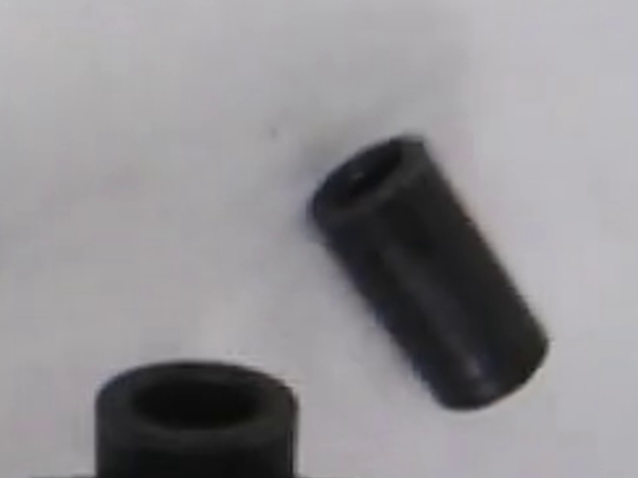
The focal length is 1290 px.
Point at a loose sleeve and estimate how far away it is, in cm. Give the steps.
Position in the image: (427, 267)
Edge pixels: (351, 157), (505, 396)
Span in pixels = sqrt((505 - 351)^2 + (396 - 157)^2) = 284 px
Physical span: about 4.4 cm
Depth = focal length * physical span / span in pixels = 1290 * 4.4 / 284 = 20.0 cm
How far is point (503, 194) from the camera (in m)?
0.218
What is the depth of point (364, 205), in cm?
19.5
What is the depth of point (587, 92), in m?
0.224
